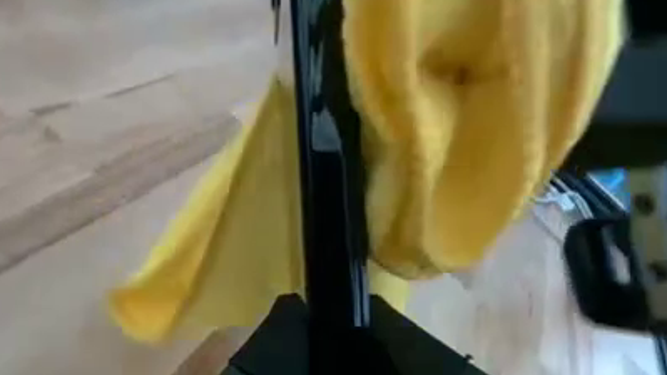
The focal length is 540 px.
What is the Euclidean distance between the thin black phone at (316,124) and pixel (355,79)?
Around 0.9 cm, point to point.
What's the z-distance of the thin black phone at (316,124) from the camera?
Maybe 8.9 cm.
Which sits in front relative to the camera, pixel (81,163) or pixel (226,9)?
Pixel (81,163) is the nearer one.
